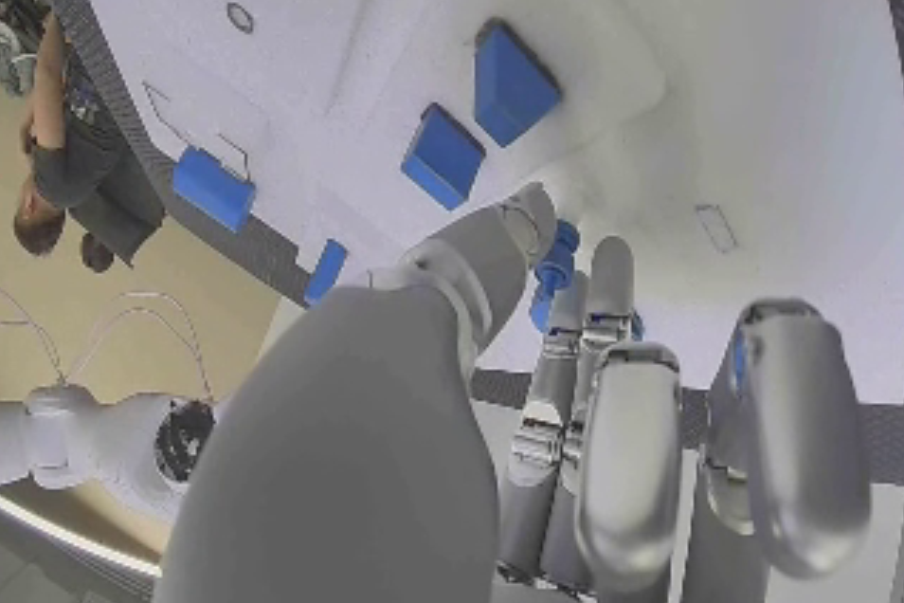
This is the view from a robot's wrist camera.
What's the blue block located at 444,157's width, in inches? 0.8
